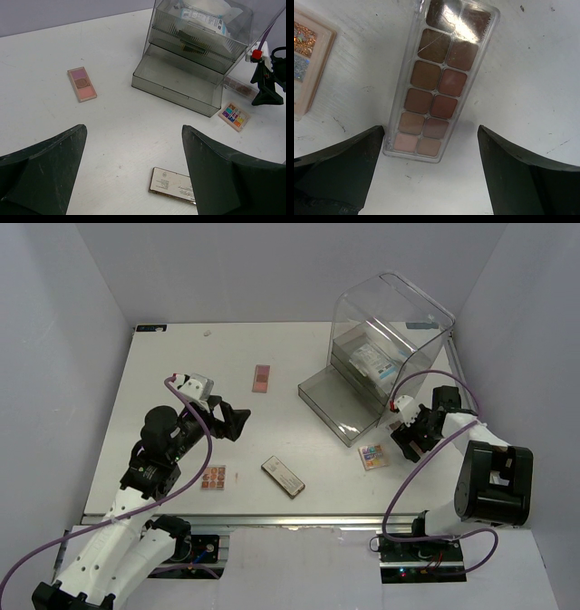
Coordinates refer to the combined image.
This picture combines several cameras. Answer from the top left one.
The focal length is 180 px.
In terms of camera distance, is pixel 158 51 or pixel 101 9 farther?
pixel 101 9

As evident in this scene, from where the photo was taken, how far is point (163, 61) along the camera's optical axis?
0.564 meters

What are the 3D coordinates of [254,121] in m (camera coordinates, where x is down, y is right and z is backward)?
(0.037, 0.331, -0.498)

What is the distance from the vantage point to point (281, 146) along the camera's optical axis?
469 mm

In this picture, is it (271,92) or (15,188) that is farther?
(271,92)

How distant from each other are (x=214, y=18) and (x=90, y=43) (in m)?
0.370

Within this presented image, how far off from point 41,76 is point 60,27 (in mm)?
215

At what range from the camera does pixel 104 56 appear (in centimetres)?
53.5

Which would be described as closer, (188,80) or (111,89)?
(111,89)

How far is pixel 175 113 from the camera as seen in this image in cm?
47.0

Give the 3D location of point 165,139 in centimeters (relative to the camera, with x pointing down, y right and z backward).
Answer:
(7.4, 6.4, -42.4)

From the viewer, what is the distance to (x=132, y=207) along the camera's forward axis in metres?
0.338

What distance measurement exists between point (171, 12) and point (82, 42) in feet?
0.949

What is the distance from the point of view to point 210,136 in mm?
451

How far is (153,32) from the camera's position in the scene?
480 millimetres

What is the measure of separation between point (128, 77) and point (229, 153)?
0.443 metres

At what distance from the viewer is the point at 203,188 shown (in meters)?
0.099
